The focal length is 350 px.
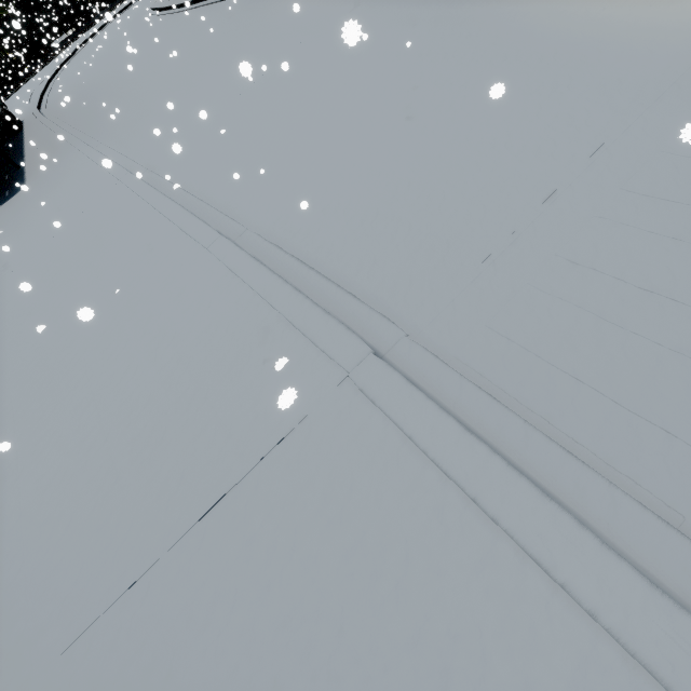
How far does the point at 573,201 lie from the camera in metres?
3.74

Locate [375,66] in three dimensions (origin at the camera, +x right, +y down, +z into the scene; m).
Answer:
(0.63, -5.94, 7.35)

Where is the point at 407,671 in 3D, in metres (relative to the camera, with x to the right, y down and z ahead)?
(0.38, 2.00, 2.12)

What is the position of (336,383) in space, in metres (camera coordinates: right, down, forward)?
(-0.09, 0.37, 3.35)

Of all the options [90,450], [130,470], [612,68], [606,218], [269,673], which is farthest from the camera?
[612,68]

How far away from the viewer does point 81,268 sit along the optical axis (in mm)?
6945

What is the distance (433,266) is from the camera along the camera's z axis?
3992mm

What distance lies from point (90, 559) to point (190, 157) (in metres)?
8.69

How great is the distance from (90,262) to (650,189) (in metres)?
8.90

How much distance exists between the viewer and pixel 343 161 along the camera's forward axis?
5.87 meters

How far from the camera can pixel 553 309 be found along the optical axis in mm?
3215

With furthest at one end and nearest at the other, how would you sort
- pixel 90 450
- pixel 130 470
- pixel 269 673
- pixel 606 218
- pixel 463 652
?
pixel 90 450
pixel 130 470
pixel 606 218
pixel 269 673
pixel 463 652

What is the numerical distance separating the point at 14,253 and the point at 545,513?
12.5m

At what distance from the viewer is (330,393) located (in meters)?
3.33

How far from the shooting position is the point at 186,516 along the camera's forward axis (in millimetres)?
3209

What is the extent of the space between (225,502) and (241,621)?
91 centimetres

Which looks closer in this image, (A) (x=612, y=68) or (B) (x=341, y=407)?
(B) (x=341, y=407)

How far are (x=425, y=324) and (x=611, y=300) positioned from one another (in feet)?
5.35

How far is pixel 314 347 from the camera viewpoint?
145 inches

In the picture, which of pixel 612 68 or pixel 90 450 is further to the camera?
pixel 612 68

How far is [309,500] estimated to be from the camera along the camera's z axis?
2881 millimetres

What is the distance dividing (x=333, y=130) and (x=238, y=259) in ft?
11.6

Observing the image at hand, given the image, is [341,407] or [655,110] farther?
[655,110]
